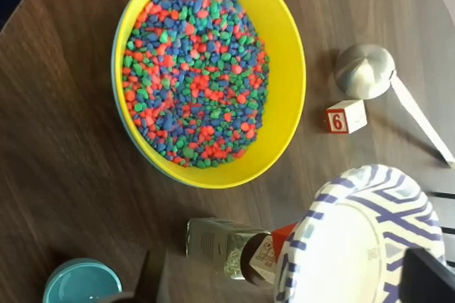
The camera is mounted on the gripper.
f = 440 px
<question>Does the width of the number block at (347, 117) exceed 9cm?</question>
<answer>no</answer>
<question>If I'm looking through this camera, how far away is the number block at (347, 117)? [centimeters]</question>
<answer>46.7cm</answer>
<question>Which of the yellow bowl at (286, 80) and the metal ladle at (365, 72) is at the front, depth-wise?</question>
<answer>the yellow bowl</answer>
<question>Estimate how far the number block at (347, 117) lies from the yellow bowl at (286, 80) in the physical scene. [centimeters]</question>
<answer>12.2cm</answer>
